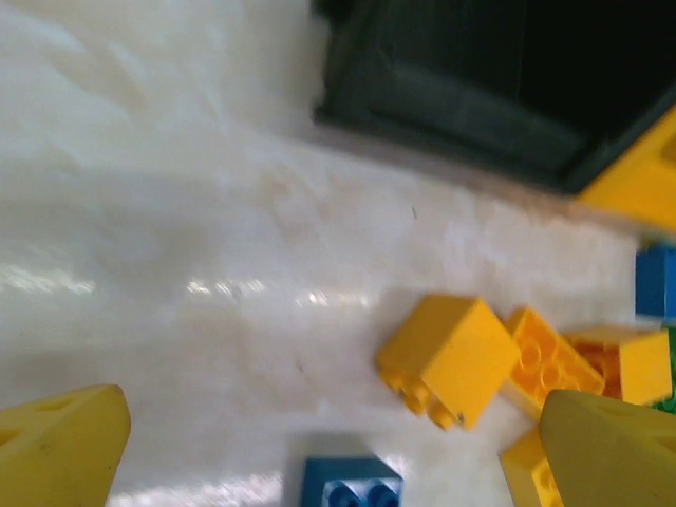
<question>Can you tell how far the spot at column 485, row 298 is from the camera in cm? Use a full sentence.</question>
<answer>The camera sees the spot at column 485, row 298 at a depth of 19.5 cm.</answer>
<question>How far apart are the spot at column 654, row 467 and the spot at column 376, row 307 in real space, point to point in cm? Use a full sentence.</question>
<answer>distance from the spot at column 654, row 467 to the spot at column 376, row 307 is roughly 11.2 cm</answer>
<question>So which is further, the spot at column 654, row 467 or the spot at column 376, row 307? Use a full sentence.</question>
<answer>In terms of distance to the camera, between the spot at column 654, row 467 and the spot at column 376, row 307 the larger belongs to the spot at column 376, row 307.</answer>
